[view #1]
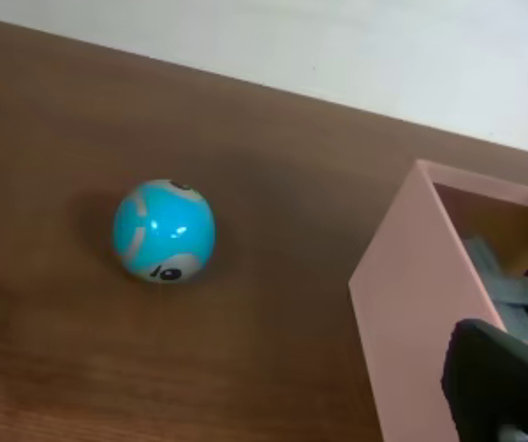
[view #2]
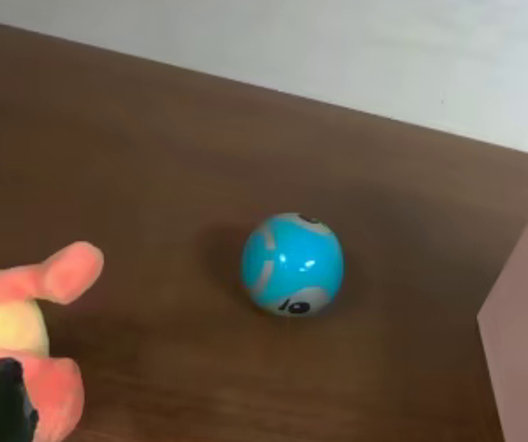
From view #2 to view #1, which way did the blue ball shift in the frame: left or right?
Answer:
left
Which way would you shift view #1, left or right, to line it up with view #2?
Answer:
right
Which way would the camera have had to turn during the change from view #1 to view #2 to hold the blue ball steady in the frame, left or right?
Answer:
right
